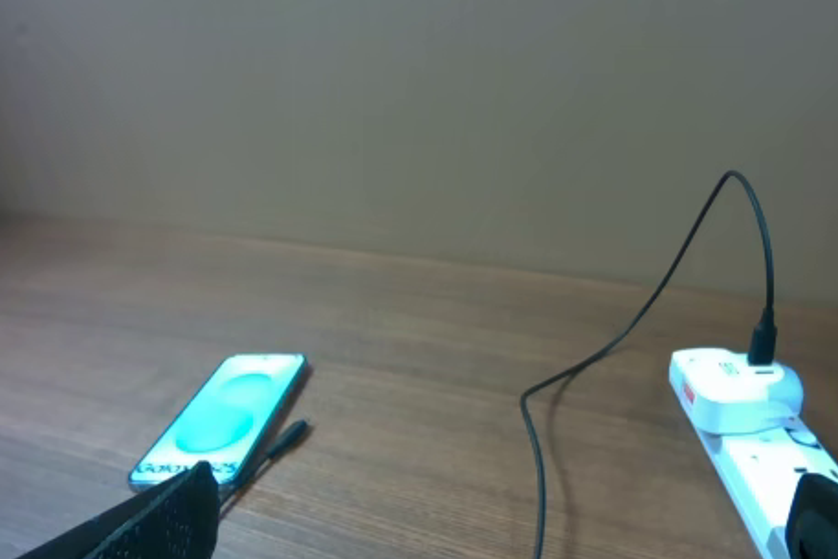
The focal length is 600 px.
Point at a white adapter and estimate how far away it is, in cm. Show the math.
Pixel: (739, 398)
Opposite edges: (724, 487), (817, 439)
Size in the image = sqrt((817 - 724)**2 + (487 - 439)**2) = 105 px
True size ~ 6.4 cm
Distance = focal length * true size / size in the image = 600 * 6.4 / 105 = 36.6 cm
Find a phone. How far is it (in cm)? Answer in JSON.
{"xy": [219, 431], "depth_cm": 39.3}
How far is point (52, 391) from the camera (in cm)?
45.2
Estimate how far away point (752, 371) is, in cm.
36.9
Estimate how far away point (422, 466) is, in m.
0.374
